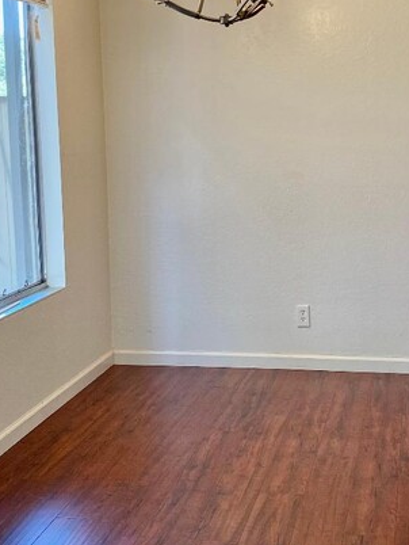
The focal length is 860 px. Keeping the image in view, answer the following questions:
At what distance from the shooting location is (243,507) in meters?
2.97

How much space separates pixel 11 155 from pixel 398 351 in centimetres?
212

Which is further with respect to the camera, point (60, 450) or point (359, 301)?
point (359, 301)

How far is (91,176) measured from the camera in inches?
172

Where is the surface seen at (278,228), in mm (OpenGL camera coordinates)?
(378, 226, -4399)

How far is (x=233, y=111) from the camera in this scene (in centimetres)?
435

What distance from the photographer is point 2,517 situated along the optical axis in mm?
2993

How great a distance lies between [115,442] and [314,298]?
135 centimetres

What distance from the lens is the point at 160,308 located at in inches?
182

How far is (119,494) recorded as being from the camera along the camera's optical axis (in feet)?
10.2

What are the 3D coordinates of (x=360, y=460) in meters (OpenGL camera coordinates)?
(0.60, -0.72, -3.32)

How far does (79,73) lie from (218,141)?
2.52ft

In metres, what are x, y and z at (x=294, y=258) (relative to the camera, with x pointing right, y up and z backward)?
(0.46, 0.07, -4.41)

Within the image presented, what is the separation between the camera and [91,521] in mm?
2928

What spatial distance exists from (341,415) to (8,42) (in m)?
2.18

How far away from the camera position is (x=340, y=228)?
14.2 ft

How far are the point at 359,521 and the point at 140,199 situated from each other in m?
2.26

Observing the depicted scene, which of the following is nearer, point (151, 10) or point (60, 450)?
point (60, 450)

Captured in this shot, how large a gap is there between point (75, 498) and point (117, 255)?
69.5 inches

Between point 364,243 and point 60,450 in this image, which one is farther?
point 364,243

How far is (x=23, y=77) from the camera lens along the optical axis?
3863mm
